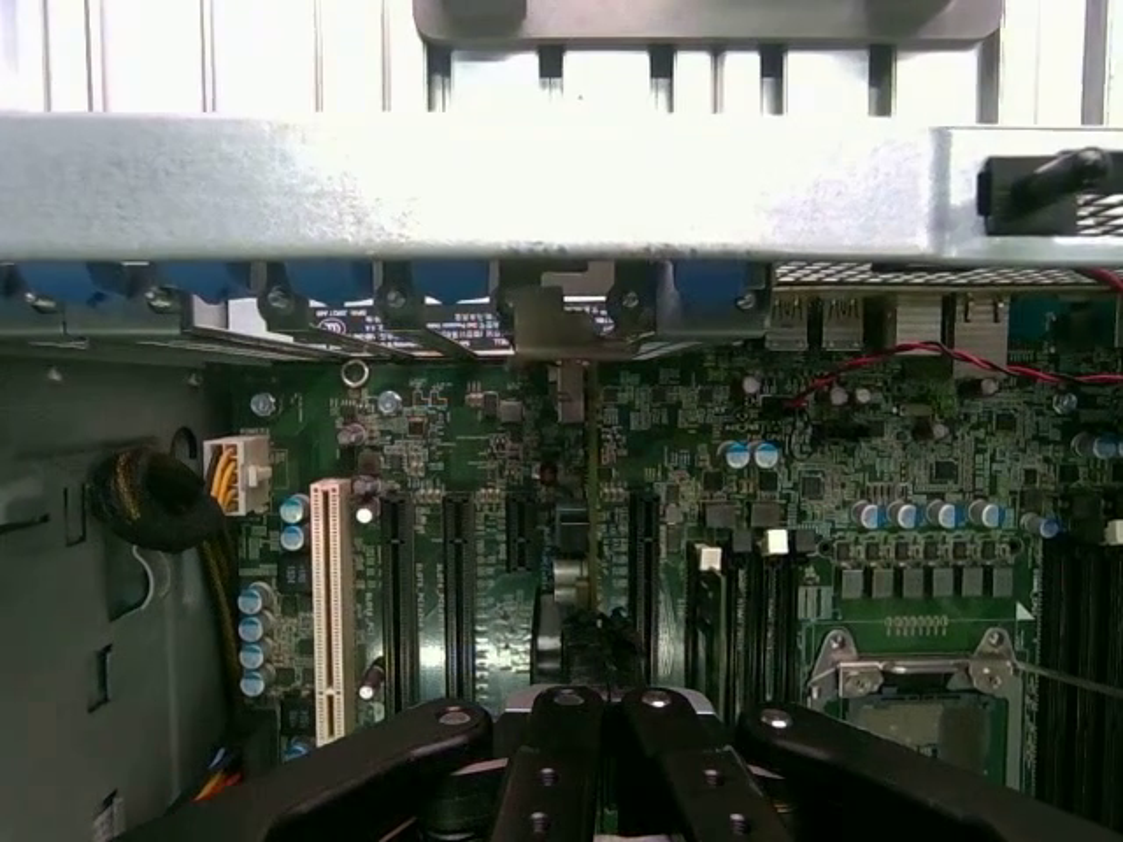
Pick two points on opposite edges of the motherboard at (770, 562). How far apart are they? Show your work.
True size ≈ 27.9 cm
Endpoints: (239, 530), (1060, 580)
Apparent size = √((1060 - 239)² + (580 - 530)²) = 823 px
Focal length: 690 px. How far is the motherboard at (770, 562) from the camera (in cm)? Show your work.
Depth = focal length · true size / apparent size = 690 · 27.9 / 823 = 23.4 cm
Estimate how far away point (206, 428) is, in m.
0.223
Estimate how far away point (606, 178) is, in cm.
7.9
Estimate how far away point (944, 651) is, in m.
0.237
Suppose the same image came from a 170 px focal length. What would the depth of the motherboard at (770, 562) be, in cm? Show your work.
Depth = focal length · true size / apparent size = 170 · 27.9 / 823 = 5.8 cm
